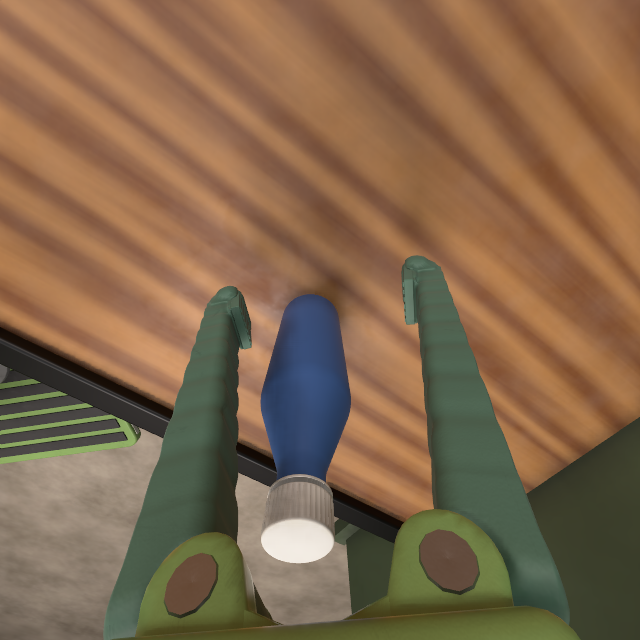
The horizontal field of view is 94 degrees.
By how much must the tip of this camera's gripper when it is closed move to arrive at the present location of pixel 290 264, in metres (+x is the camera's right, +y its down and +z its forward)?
(-0.032, -0.037, 0.062)

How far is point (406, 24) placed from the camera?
22.1 centimetres

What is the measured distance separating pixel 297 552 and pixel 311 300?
0.20m

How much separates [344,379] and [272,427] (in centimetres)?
5.5

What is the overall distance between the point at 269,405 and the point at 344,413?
0.147ft

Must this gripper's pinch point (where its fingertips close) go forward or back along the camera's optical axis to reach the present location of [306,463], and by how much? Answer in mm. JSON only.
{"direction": "back", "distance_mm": 94}

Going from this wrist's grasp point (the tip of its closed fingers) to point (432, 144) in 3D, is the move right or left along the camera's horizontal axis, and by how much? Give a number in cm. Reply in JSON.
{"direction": "right", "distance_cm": 9.3}

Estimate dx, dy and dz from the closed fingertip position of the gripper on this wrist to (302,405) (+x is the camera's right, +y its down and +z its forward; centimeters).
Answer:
(-1.2, 6.5, -7.1)

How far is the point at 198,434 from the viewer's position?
94mm

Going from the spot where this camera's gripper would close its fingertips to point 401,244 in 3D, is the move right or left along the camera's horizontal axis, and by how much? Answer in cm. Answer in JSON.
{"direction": "right", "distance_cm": 7.6}

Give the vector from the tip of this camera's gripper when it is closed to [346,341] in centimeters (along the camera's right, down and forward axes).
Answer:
(2.7, 4.2, 9.7)

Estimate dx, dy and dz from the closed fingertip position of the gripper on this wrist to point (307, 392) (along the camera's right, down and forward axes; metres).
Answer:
(-0.010, 0.060, -0.065)

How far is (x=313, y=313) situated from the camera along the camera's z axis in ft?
0.84

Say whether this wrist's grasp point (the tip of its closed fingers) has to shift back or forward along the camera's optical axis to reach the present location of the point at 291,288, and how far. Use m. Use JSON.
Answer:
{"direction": "forward", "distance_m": 0.072}

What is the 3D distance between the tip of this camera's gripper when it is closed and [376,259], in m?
0.09

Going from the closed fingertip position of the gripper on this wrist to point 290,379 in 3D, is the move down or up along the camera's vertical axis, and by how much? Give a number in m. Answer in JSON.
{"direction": "down", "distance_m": 0.054}

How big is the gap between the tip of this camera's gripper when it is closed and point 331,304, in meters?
0.07

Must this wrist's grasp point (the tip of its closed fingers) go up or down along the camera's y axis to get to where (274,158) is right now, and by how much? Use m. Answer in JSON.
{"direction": "up", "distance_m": 0.122}

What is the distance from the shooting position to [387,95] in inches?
9.39

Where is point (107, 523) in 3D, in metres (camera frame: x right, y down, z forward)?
(-1.214, 1.162, 1.690)
